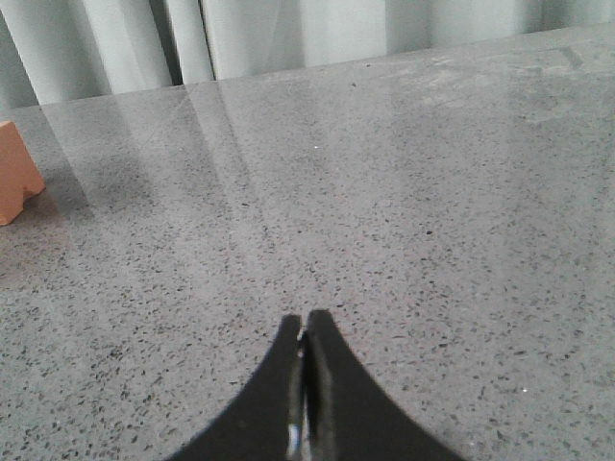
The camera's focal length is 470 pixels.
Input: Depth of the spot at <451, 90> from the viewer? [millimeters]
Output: About 456 millimeters from the camera.
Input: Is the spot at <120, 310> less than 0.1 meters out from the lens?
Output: No.
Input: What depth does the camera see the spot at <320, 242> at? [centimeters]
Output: The depth is 26.8 centimeters.
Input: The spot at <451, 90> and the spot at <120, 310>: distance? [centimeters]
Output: Roughly 36.0 centimeters in a straight line.
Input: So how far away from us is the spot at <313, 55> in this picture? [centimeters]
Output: The depth is 63.0 centimeters.
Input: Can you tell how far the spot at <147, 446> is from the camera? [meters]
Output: 0.173 meters from the camera.
